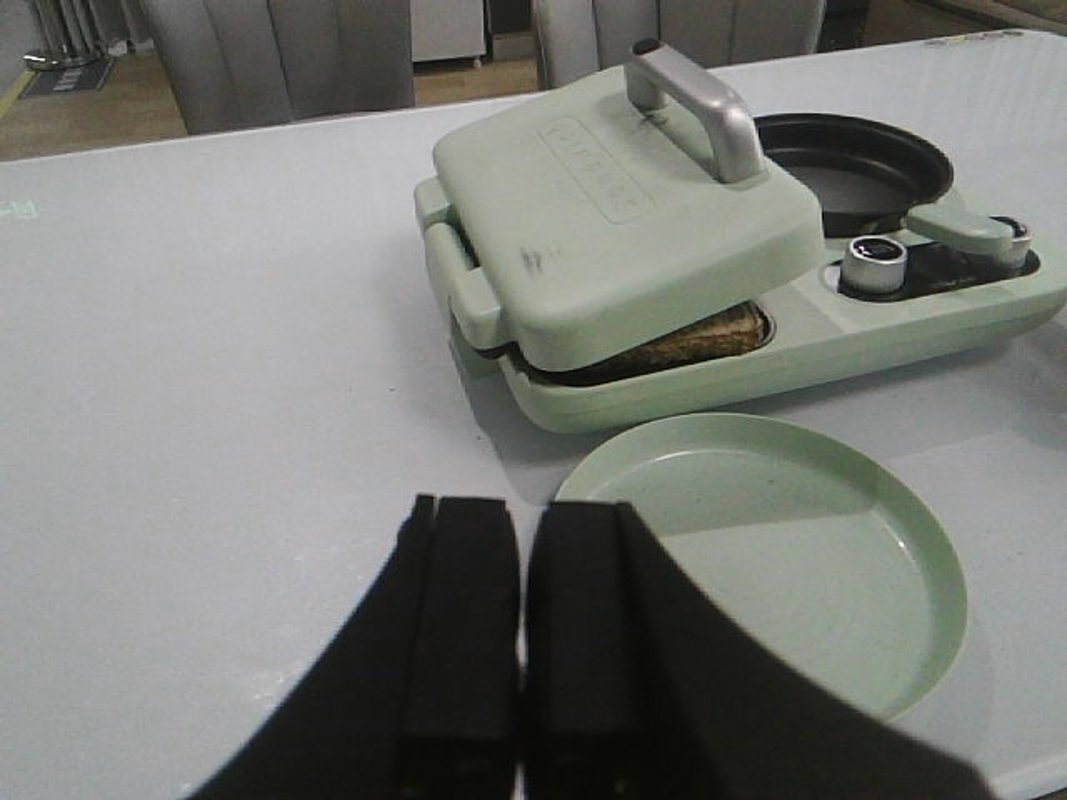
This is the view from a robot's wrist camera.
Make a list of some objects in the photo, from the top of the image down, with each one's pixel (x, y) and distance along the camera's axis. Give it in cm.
1. gray chair: [229, 64]; 156.2 cm
2. black frying pan: [866, 175]; 59.8 cm
3. light green sandwich maker: [596, 217]; 43.7 cm
4. light green plate: [811, 545]; 39.4 cm

